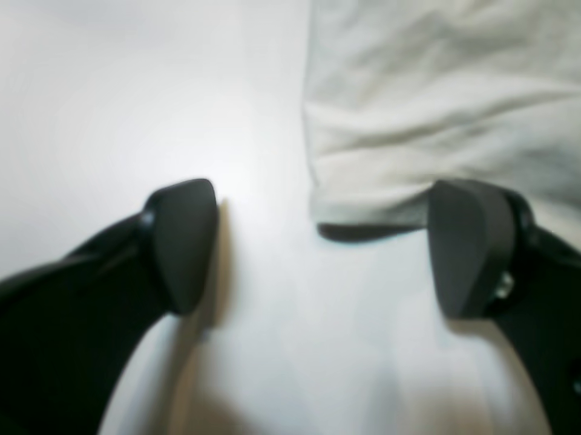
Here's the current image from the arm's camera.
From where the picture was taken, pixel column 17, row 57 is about 13 centimeters away.
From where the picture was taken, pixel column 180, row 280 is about 8 centimeters away.
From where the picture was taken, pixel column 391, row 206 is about 10 centimeters away.
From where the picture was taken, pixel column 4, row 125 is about 13 centimeters away.
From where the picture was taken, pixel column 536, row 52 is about 11 centimeters away.
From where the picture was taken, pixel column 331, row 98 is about 11 centimeters away.
